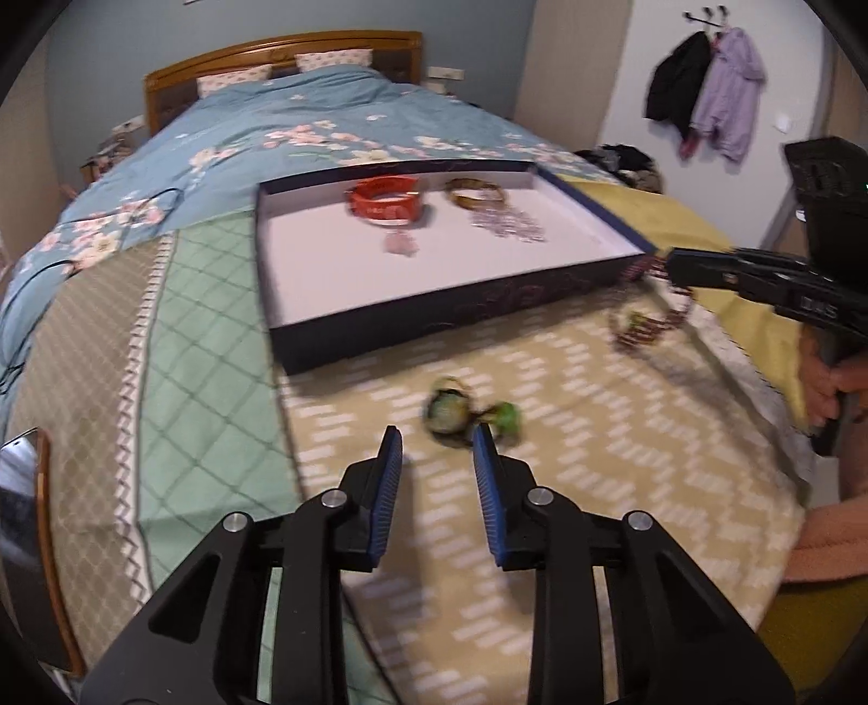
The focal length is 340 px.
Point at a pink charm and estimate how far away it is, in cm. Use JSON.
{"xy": [399, 241], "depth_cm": 22.6}
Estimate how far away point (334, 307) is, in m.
0.186
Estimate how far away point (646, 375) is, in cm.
18.2
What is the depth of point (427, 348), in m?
0.175
